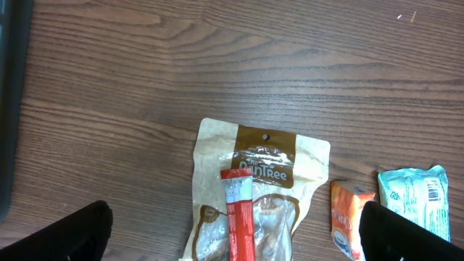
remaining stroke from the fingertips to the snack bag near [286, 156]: 16 centimetres
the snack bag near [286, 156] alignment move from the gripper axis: right 6 centimetres and down 7 centimetres
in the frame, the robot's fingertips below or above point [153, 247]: above
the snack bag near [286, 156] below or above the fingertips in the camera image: above
